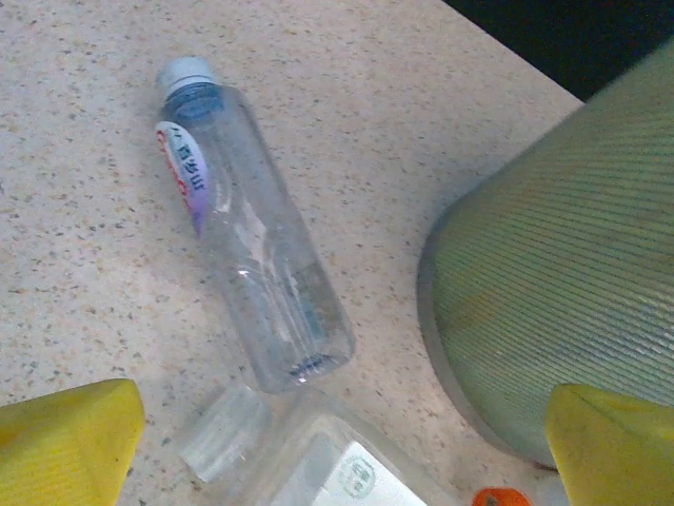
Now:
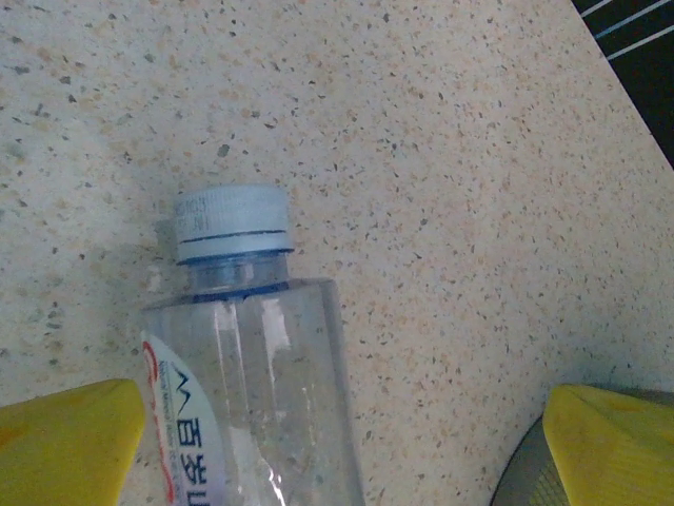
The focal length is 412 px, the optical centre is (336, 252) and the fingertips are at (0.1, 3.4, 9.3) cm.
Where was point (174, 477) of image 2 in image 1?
[182, 175]
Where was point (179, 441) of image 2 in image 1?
[181, 158]
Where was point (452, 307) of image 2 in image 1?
[351, 147]
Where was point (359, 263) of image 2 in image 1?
[278, 125]
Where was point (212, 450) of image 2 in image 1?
[197, 155]
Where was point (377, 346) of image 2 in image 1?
[304, 170]
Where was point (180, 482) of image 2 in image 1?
[186, 175]
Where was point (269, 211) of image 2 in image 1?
[200, 67]
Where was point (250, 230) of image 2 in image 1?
[193, 75]
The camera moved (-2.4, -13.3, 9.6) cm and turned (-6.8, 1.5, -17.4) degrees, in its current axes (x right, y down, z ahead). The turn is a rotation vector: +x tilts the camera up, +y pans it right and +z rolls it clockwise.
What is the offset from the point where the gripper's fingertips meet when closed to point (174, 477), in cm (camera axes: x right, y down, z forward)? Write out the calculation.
Same point in image 1: (182, 175)
Lens distortion: small
With the camera's turn undone = (182, 175) rotated by (6.8, -1.5, 17.4) degrees = (203, 76)
Shift in y = 76 - 477 = -401 px
Pixels from centre = 76 - 252 = -176 px
Depth = (focal length * move down - pixels from centre * move ahead) / shift = (412 * (-13.3) - (-176) * 9.6) / (-401) = (-5479.6 - (-1689.6)) / (-401) = -3790 / (-401) = 9.5 cm
Right of the camera = (x - centre x) * depth / focal length = (174 - 336) * 9.5 / 412 = -3.7 cm
Down from the camera = (y - centre y) * depth / focal length = (477 - 252) * 9.5 / 412 = 5.2 cm
Offset = (right, down, depth) - fingertips = (-3.7, 5.2, 9.5) - (0.1, 3.4, 9.3) = (-3.8, 1.8, 0.2) cm
Would the fingertips close on that exact spot? maybe
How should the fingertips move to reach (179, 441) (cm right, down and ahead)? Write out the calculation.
Same point in image 1: (181, 158)
Lens distortion: small
With the camera's turn undone = (181, 158) rotated by (6.8, -1.5, 17.4) degrees = (207, 58)
Shift in y = 58 - 441 = -383 px
Pixels from centre = 58 - 252 = -194 px
Depth = (focal length * move down - pixels from centre * move ahead) / shift = (412 * (-13.3) - (-194) * 9.6) / (-383) = (-5479.6 - (-1862.4)) / (-383) = -3617.2 / (-383) = 9.4 cm
Right of the camera = (x - centre x) * depth / focal length = (179 - 336) * 9.4 / 412 = -3.6 cm
Down from the camera = (y - centre y) * depth / focal length = (441 - 252) * 9.4 / 412 = 4.3 cm
Offset = (right, down, depth) - fingertips = (-3.6, 4.3, 9.4) - (0.1, 3.4, 9.3) = (-3.7, 0.9, 0.1) cm
Would the fingertips close on that exact spot? maybe
